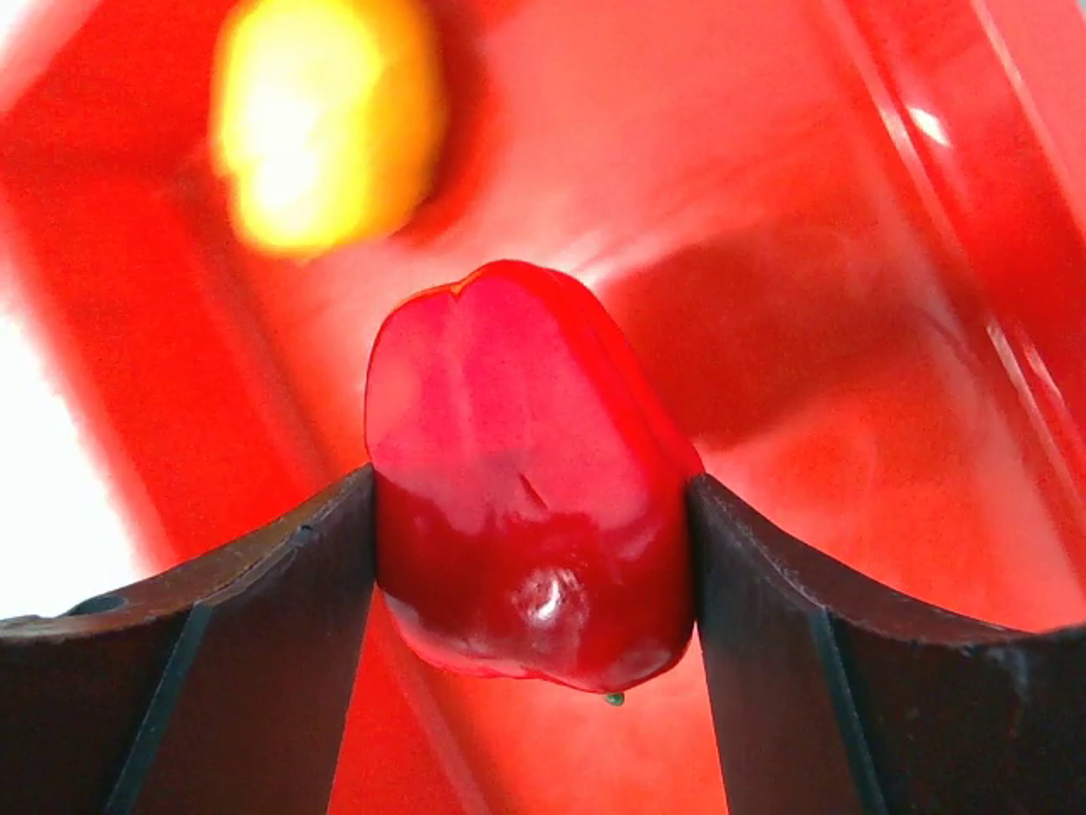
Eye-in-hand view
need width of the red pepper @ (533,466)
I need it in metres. Best guess: 0.062 m.
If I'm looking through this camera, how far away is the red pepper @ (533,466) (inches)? The depth is 4.9 in.
